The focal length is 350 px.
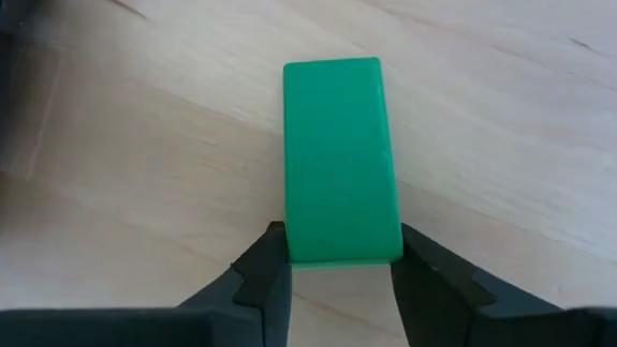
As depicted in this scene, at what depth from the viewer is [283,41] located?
0.114 metres

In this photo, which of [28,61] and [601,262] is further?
[28,61]

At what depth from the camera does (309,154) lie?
0.301ft

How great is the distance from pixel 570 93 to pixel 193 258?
0.424 ft

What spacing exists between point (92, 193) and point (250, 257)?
79 millimetres

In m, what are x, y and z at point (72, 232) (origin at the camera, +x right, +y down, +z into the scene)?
(-0.086, 0.022, 0.124)

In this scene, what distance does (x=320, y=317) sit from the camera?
0.113 meters

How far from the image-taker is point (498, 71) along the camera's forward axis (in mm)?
106

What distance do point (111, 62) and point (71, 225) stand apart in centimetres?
6.1

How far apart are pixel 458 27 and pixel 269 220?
0.085 metres

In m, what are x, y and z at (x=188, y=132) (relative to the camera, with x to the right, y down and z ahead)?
(-0.041, -0.014, 0.118)

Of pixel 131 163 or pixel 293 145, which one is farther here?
pixel 131 163

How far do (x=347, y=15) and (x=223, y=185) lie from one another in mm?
68

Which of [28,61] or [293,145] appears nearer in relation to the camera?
[293,145]

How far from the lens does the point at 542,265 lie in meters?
0.104

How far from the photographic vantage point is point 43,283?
0.125 m

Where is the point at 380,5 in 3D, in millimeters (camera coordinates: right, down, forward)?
(23, -53, 110)

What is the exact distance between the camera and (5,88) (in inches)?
4.83

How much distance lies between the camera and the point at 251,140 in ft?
0.379

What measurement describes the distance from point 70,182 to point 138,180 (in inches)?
1.06

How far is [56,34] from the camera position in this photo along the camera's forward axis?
12.2 cm
